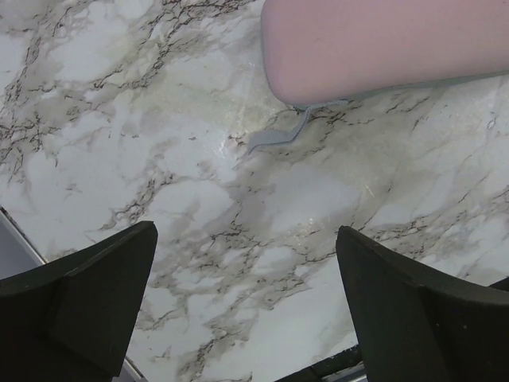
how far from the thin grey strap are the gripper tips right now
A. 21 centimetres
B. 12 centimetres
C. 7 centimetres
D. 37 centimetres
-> B.
